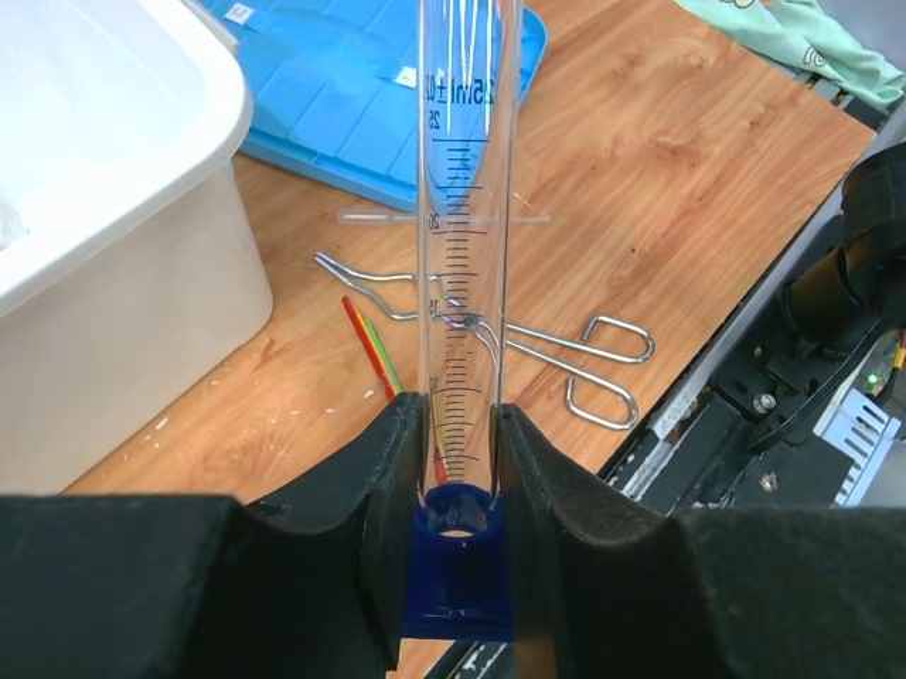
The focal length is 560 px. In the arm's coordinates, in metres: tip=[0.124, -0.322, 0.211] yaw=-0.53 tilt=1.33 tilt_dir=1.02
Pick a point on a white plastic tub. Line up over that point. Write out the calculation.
White plastic tub: at (133, 283)
Spot straight below the gripper: (458, 413)
Offset right in the picture ≈ -0.135 m
Offset up in the picture ≈ 0.074 m
Picture right, in the arm's axes = (cos(yaw), sin(yaw)) = (cos(-0.53), sin(-0.53)) = (0.863, -0.506)
Picture up, in the arm's axes = (-sin(yaw), cos(yaw)) = (0.506, 0.863)
Move = offset right × picture right + offset up × picture up = -0.135 × (0.863, -0.506) + 0.074 × (0.506, 0.863) = (-0.079, 0.132) m
New position = tip + move = (0.124, -0.322) + (-0.079, 0.132) = (0.045, -0.190) m
Distance to move = √((-0.079)² + 0.132²) = 0.154 m
Lined up before moving (within 0.02 m)? 0.154 ≥ 0.02, so no
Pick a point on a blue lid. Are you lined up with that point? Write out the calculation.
Blue lid: at (329, 64)
Spot straight below the gripper: (458, 413)
Offset right in the picture ≈ -0.101 m
Offset up in the picture ≈ 0.350 m
Picture right, in the arm's axes = (cos(yaw), sin(yaw)) = (cos(-0.53), sin(-0.53)) = (0.863, -0.506)
Picture up, in the arm's axes = (-sin(yaw), cos(yaw)) = (0.506, 0.863)
Move = offset right × picture right + offset up × picture up = -0.101 × (0.863, -0.506) + 0.350 × (0.506, 0.863) = (0.090, 0.353) m
New position = tip + move = (0.124, -0.322) + (0.090, 0.353) = (0.214, 0.031) m
Distance to move = √(0.090² + 0.353²) = 0.364 m
Lined up (within 0.02 m)? 0.364 ≥ 0.02, so no
